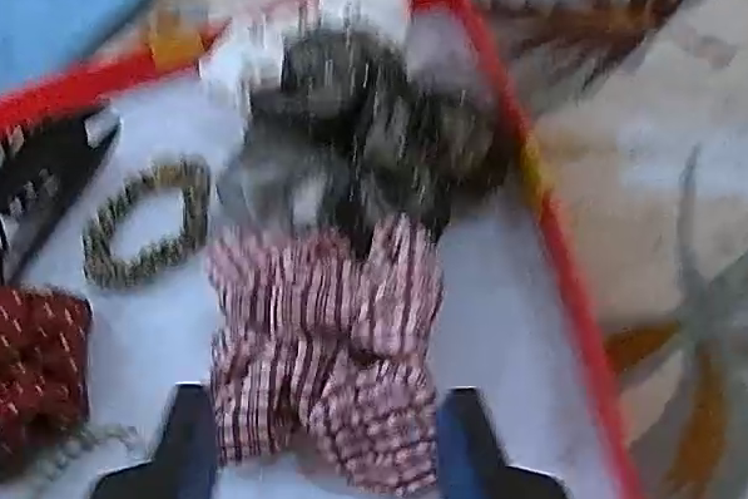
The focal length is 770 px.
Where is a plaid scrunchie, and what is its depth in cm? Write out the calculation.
Position in the image: (318, 347)
Edge pixels: (324, 231), (328, 458)
Apparent size = sqrt((328 - 324)^2 + (458 - 231)^2) = 227 px
Physical size: about 6.7 cm
Depth = focal length * physical size / apparent size = 770 * 6.7 / 227 = 22.7 cm
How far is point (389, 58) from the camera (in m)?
0.262
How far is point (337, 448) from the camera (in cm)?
20.0
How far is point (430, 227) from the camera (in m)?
0.228
